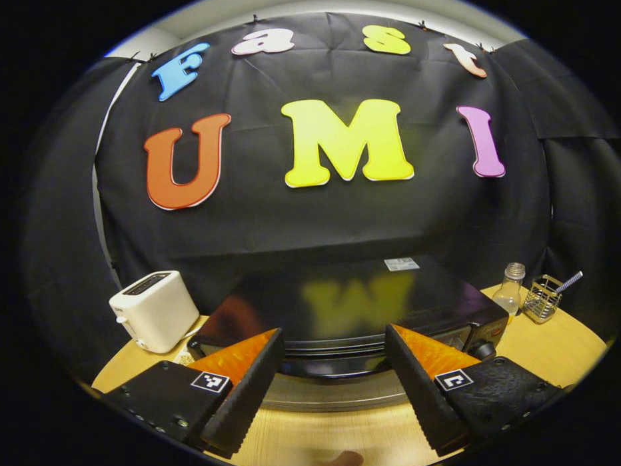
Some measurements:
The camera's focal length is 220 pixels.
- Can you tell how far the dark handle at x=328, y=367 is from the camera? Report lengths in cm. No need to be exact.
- 14 centimeters
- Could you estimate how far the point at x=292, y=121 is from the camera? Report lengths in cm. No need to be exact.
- 51 centimeters
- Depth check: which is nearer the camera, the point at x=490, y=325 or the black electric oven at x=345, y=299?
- the point at x=490, y=325
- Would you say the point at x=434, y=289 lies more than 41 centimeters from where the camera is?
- no
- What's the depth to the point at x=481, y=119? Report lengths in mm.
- 430 millimeters
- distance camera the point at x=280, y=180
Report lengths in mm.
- 523 millimeters
